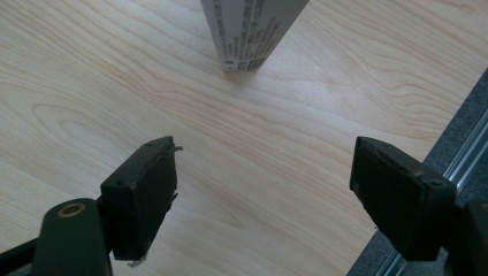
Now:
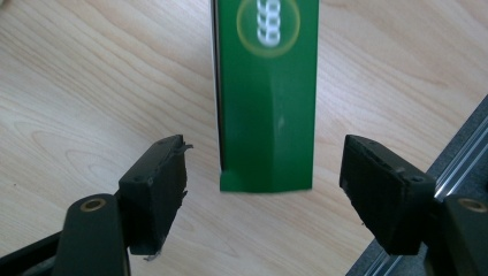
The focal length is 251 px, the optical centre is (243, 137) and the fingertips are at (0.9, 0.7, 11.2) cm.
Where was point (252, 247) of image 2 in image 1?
[257, 214]
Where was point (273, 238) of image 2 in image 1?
[280, 202]
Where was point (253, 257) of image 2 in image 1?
[259, 225]
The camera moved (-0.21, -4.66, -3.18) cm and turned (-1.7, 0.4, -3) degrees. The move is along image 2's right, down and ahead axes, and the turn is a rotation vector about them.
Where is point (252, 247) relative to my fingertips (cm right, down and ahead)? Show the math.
Match in image 1: (257, 214)
Lens distortion: small
With the camera's turn undone = (257, 214) rotated by (1.7, -0.4, 3) degrees = (251, 206)
Parallax in y = 206 − 247 = -41 px
Pixels from centre = 206 − 137 = 69 px
Depth = (focal length × move down − pixels from centre × move ahead) / parallax = (251 × (-4.66) − 69 × (-3.18)) / (-41) = (-1169.66 − (-219.42)) / (-41) = -950.24 / (-41) = 23.2 cm
Right of the camera = (x − centre x) × depth / focal length = (252 − 243) × 23.2 / 251 = 0.8 cm
Down from the camera = (y − centre y) × depth / focal length = (247 − 137) × 23.2 / 251 = 10.2 cm
Offset = (right, down, depth) − fingertips = (0.8, 10.2, 23.2) − (0.9, 0.7, 11.2) = (-0.1, 9.5, 12.0) cm
Would closing now pinch that exact spot? no
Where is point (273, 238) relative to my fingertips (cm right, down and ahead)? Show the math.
Match in image 1: (280, 202)
Lens distortion: small
With the camera's turn undone = (280, 202) rotated by (1.7, -0.4, 3) degrees = (275, 196)
Parallax in y = 196 − 238 = -42 px
Pixels from centre = 196 − 137 = 59 px
Depth = (focal length × move down − pixels from centre × move ahead) / parallax = (251 × (-4.66) − 59 × (-3.18)) / (-42) = (-1169.66 − (-187.62)) / (-42) = -982.04 / (-42) = 23.4 cm
Right of the camera = (x − centre x) × depth / focal length = (273 − 243) × 23.4 / 251 = 2.8 cm
Down from the camera = (y − centre y) × depth / focal length = (238 − 137) × 23.4 / 251 = 9.4 cm
Offset = (right, down, depth) − fingertips = (2.8, 9.4, 23.4) − (0.9, 0.7, 11.2) = (1.9, 8.7, 12.2) cm
Would closing now pinch that exact spot? no
